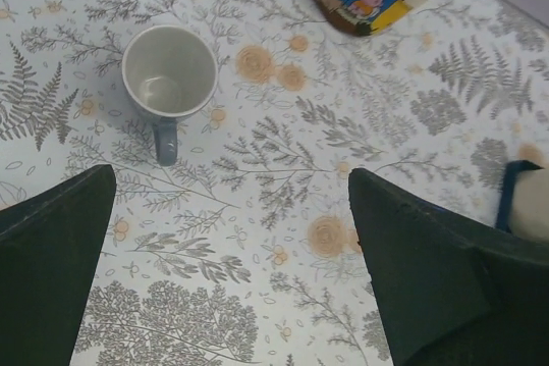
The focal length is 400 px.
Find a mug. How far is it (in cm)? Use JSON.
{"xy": [168, 62], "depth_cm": 33.8}
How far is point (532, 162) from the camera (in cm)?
46.0
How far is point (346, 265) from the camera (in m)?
0.385
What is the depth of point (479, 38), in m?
0.488
